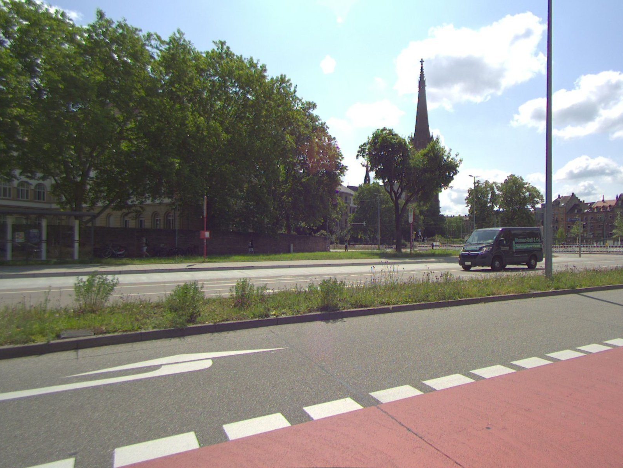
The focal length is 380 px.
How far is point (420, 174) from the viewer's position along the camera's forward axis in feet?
105

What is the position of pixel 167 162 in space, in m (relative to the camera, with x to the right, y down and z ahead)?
(-9.72, -4.69, 26.69)

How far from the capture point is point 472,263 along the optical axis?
1992 cm

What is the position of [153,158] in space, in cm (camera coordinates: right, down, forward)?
(-1068, -487, 2671)

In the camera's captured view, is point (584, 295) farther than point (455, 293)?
Yes

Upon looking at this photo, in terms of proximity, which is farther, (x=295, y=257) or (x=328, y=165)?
(x=328, y=165)

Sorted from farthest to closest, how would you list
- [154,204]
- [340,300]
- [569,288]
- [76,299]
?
[154,204] → [569,288] → [340,300] → [76,299]

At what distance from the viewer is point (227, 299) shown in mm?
7351

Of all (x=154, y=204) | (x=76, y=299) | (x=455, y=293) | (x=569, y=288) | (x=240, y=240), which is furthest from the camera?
(x=154, y=204)

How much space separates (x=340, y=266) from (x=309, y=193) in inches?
910

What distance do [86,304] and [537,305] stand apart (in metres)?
8.74

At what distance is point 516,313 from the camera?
7.23 m

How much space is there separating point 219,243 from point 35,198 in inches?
1523

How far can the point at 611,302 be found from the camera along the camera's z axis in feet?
27.8

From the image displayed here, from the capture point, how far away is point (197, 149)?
97.3 ft

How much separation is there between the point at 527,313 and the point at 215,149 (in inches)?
1210

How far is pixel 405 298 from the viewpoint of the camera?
26.1 ft

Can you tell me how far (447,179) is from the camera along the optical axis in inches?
1280

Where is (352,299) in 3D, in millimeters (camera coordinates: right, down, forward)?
(822, 1259, 7619)

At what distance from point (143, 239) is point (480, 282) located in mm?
26708

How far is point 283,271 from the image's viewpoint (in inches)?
699

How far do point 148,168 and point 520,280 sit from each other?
28.3m

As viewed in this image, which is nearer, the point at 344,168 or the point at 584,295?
the point at 584,295
